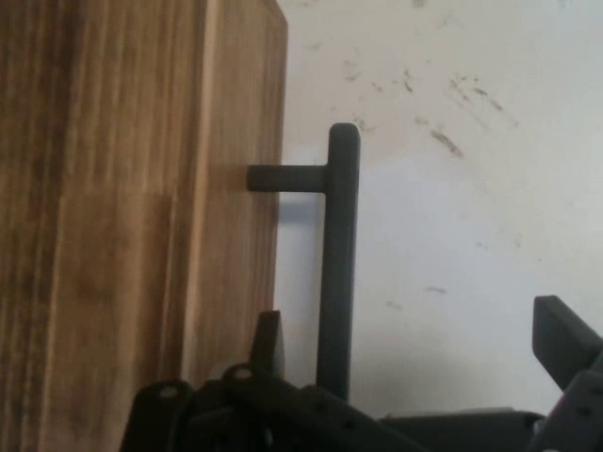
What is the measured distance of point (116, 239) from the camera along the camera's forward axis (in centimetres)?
21.9

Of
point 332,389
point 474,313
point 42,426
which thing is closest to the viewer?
point 42,426

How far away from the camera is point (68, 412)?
217mm

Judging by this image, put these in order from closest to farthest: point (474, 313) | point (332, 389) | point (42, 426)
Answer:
point (42, 426) < point (332, 389) < point (474, 313)

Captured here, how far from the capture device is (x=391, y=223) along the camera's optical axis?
0.332 meters

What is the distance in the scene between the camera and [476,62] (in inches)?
13.01

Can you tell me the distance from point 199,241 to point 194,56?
0.244 feet

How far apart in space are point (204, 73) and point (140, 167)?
0.047m

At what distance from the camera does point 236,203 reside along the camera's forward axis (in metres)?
0.269

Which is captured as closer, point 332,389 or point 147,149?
point 147,149

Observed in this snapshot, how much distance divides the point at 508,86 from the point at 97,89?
0.222 metres

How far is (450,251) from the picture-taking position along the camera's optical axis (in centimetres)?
32.3

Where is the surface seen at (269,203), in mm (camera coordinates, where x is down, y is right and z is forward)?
(-12, -19, 327)

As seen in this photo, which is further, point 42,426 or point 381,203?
point 381,203

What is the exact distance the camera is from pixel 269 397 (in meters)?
0.115

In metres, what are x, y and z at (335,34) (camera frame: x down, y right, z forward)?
(-0.117, 0.021, 0.351)

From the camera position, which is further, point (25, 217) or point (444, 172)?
point (444, 172)

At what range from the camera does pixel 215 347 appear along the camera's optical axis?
0.247 m

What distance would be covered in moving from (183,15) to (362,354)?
20.4 centimetres

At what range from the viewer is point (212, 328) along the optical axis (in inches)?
9.55

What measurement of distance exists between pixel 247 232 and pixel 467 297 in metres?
0.130

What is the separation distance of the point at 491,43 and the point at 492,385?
19.2 centimetres

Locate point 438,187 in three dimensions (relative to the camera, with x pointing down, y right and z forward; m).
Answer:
(-0.022, 0.078, 0.328)
